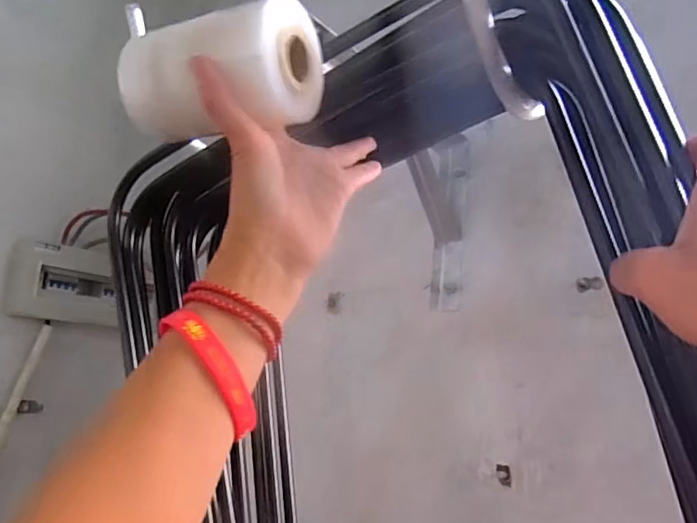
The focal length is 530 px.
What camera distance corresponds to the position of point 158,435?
219 millimetres

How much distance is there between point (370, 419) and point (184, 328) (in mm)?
757

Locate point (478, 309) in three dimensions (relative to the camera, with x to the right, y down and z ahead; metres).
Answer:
(0.207, 0.079, 0.875)

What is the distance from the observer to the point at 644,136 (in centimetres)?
26.0

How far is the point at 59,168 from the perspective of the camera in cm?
142.2

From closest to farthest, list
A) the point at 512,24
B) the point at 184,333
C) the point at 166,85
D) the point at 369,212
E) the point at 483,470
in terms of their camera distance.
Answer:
the point at 184,333, the point at 166,85, the point at 512,24, the point at 483,470, the point at 369,212

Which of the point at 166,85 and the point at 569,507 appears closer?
the point at 166,85

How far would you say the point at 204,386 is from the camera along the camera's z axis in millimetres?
235

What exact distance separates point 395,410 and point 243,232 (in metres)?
0.717

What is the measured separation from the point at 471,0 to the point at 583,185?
11.9cm

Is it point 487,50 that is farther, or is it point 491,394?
point 491,394

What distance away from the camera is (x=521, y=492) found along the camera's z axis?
750 mm

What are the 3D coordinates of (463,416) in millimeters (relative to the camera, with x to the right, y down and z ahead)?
(178, 245, 842)

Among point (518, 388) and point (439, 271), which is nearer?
point (518, 388)

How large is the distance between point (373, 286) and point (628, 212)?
2.437 ft

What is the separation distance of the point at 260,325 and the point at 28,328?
1.223 m

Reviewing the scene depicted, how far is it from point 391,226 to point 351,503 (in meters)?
0.494

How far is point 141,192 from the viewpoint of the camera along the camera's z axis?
40.4 centimetres

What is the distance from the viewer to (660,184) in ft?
0.822

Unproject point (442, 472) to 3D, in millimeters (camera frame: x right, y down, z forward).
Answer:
(146, 334, 841)

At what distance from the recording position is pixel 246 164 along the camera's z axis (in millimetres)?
281

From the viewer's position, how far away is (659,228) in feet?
0.797

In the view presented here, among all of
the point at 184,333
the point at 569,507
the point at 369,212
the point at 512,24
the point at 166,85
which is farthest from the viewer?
the point at 369,212
